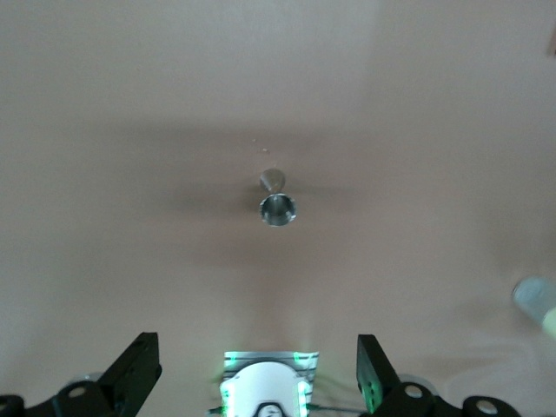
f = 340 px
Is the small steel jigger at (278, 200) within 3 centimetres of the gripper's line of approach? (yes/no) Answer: No.
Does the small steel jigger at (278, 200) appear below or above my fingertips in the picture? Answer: Above.
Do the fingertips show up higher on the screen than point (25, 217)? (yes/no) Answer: No.
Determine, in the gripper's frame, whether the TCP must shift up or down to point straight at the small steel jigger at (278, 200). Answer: Up.
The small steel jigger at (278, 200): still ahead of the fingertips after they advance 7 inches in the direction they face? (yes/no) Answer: Yes.
